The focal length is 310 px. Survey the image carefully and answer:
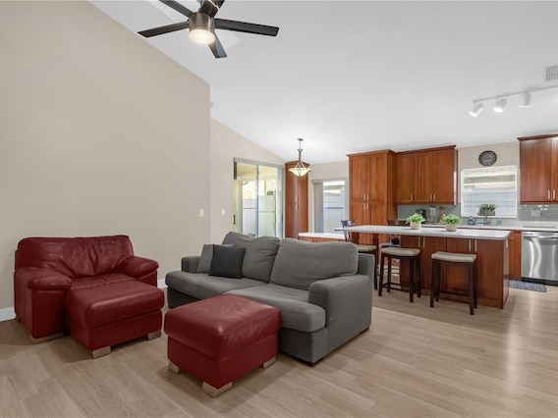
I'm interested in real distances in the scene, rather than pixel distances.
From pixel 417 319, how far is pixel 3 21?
18.8 feet

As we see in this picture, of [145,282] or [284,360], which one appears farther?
[145,282]

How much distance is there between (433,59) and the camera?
3887mm

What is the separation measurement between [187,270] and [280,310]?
6.09ft

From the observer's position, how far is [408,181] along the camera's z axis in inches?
270

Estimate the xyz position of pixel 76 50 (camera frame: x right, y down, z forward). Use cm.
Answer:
(-262, -205, 410)

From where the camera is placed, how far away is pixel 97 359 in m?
2.64

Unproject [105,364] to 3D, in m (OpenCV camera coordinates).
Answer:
(-1.40, 1.25, 2.55)

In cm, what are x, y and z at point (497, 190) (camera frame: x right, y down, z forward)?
(426, -35, 608)

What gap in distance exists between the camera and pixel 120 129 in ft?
14.8

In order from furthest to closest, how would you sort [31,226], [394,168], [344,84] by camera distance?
[394,168], [344,84], [31,226]

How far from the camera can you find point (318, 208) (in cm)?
863

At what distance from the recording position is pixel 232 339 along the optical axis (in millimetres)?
2120

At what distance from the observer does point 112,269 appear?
3814 mm

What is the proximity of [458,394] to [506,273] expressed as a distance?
269 centimetres

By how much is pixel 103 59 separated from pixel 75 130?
1.10 meters

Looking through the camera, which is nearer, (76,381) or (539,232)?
(76,381)

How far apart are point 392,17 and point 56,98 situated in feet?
13.4

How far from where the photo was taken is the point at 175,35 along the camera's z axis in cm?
445

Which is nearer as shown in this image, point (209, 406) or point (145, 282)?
point (209, 406)

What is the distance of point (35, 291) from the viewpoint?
2.89 metres

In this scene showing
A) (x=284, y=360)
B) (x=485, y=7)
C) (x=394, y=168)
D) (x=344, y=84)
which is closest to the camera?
(x=284, y=360)

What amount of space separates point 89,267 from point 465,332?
412 cm
